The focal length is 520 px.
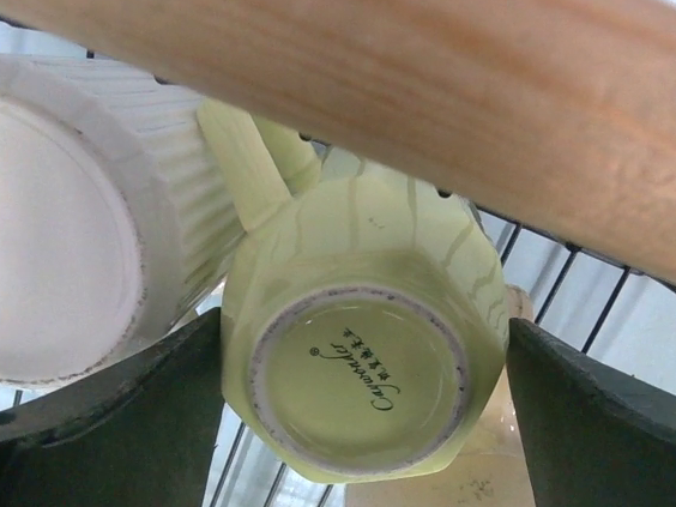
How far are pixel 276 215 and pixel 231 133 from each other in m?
0.027

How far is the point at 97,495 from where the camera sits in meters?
0.078

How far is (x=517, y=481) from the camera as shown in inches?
6.42

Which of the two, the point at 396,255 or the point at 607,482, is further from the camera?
the point at 396,255

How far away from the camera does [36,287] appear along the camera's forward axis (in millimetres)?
130

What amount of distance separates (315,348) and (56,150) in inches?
2.88

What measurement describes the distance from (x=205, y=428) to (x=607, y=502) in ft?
0.290

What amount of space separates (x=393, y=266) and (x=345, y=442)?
4.6 centimetres

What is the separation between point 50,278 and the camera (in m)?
0.130

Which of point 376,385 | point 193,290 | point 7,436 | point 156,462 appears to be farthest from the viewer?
point 193,290

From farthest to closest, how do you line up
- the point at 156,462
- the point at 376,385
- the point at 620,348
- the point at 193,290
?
1. the point at 620,348
2. the point at 193,290
3. the point at 376,385
4. the point at 156,462

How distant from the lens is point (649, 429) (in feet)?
0.230

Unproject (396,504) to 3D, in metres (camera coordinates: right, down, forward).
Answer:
(0.020, 0.087, 0.175)

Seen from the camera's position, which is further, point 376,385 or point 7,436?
point 376,385

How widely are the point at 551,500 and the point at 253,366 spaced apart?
73 mm

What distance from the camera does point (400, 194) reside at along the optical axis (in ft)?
0.419

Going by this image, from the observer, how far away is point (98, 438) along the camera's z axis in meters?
0.078

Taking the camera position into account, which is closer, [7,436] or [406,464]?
[7,436]

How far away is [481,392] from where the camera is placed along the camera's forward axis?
0.118m

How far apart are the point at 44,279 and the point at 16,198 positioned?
20 millimetres

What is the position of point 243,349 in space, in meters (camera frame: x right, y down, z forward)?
(-0.021, 0.022, 0.120)

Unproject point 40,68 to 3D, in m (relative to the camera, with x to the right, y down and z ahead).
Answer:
(-0.068, -0.043, 0.125)

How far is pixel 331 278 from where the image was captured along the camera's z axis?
0.113m
